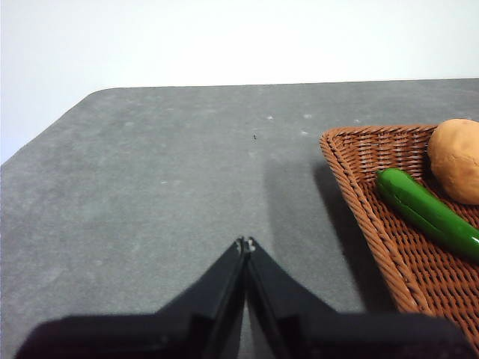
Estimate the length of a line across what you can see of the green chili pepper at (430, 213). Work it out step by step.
Real size ≈ 2.9 cm
Edges: (419, 228), (440, 201)
Size in the image = √((440 - 419)² + (228 - 201)²) = 34 px
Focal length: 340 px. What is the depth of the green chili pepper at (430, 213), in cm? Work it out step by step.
Distance = focal length × real size / size in the image = 340 × 2.9 / 34 = 29.0 cm
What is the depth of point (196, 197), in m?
0.382
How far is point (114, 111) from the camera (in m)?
0.633
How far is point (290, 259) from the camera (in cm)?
29.8
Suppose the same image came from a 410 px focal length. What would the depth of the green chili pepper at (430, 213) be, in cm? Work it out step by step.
Distance = focal length × real size / size in the image = 410 × 2.9 / 34 = 35.0 cm
